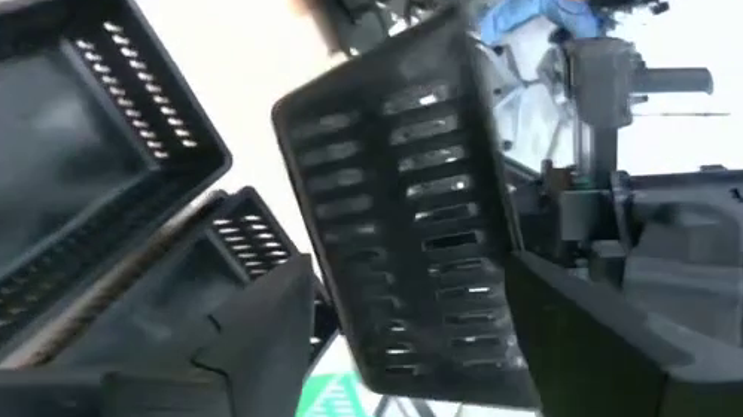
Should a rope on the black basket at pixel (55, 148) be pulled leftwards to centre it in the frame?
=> no
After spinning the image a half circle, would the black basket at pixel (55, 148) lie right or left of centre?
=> right
